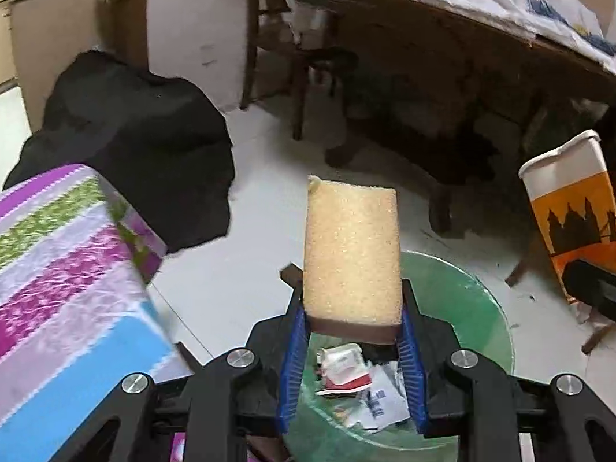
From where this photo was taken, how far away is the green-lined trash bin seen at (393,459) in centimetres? 23.7cm.
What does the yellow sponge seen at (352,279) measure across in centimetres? 2.9cm.
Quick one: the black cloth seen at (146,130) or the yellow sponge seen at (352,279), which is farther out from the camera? The black cloth.
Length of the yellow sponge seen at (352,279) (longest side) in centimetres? 5.0cm.
